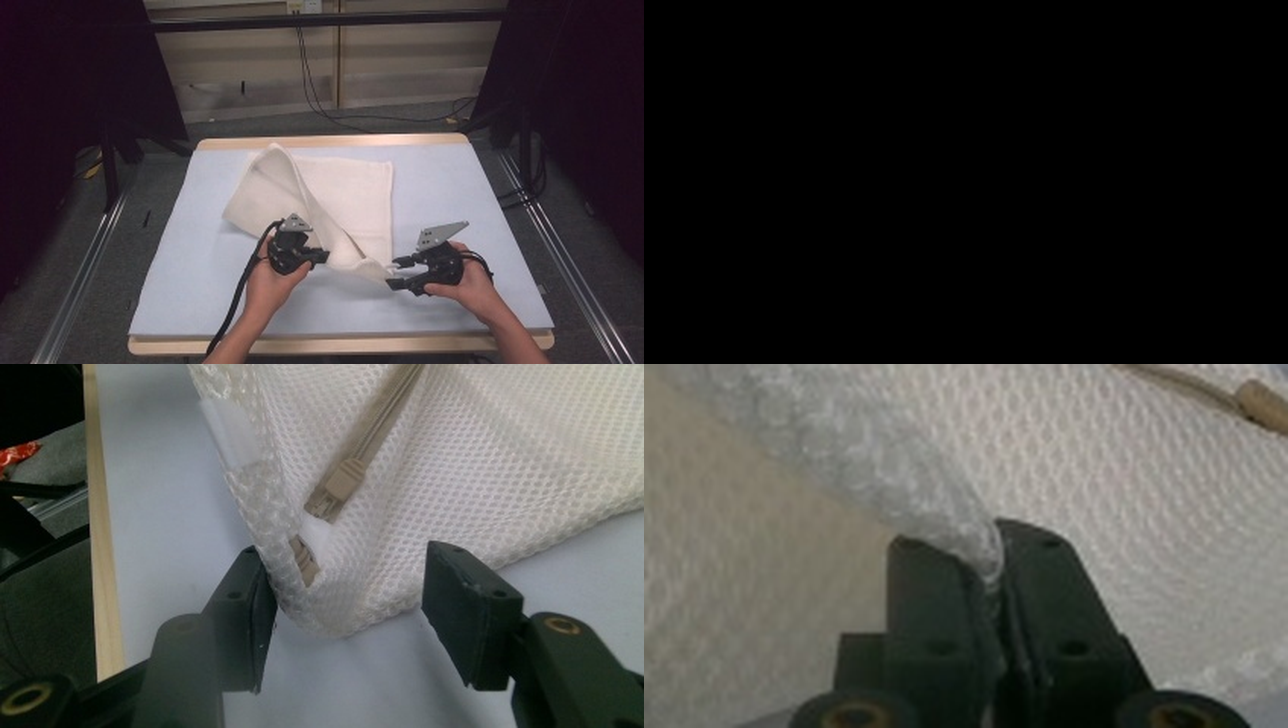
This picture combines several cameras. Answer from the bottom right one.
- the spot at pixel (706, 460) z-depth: 12.4 cm
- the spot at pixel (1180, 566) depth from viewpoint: 17.1 cm
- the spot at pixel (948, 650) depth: 7.9 cm
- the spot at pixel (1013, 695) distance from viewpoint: 8.5 cm
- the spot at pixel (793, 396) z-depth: 8.7 cm
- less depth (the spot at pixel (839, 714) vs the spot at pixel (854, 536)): The spot at pixel (839, 714)
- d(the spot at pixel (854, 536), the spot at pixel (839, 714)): 6.8 cm
